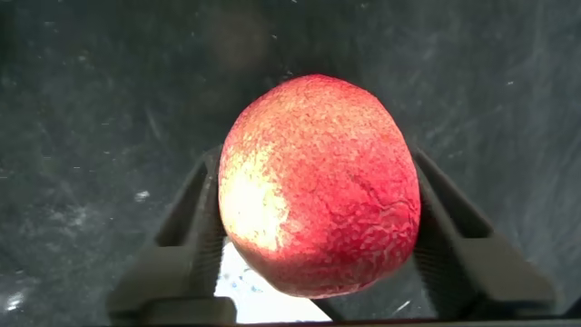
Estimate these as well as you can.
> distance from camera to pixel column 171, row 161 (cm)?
12.9 cm
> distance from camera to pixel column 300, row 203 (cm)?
7.5 cm
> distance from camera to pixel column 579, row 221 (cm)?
30.4 cm
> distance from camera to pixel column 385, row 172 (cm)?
7.9 cm
